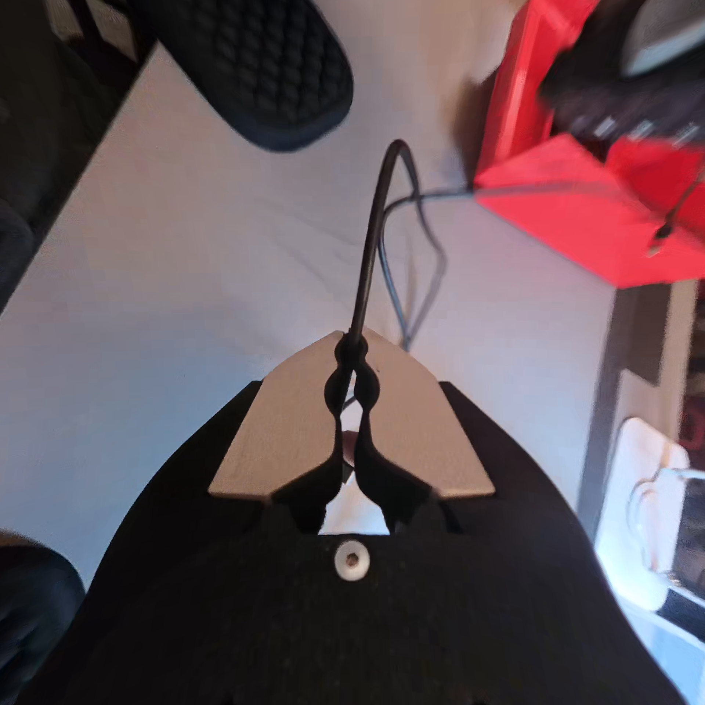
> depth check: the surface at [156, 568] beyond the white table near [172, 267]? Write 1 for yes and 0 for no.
0
